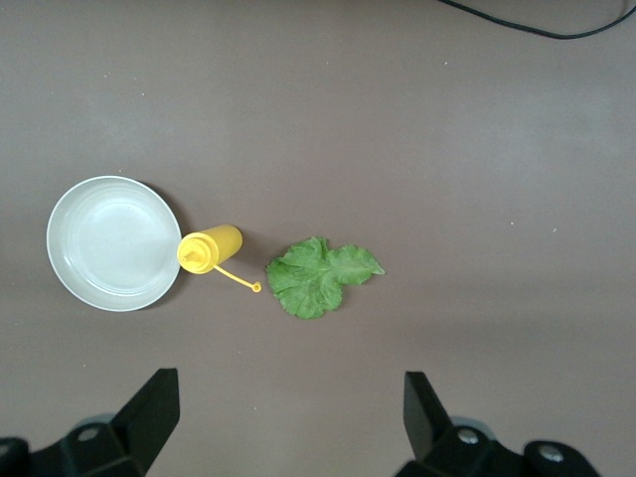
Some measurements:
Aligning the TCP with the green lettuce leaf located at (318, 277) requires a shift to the right.
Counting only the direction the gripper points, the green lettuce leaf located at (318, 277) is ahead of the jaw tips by 39.7 cm.
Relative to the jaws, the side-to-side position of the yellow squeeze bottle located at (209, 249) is 10.9 cm left.
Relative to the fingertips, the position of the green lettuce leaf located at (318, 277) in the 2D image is higher.
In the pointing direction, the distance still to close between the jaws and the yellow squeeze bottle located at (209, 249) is 26.4 cm.
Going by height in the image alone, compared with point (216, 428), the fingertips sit higher.
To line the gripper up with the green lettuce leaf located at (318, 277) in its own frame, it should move 1.2 cm right and 4.1 cm down.
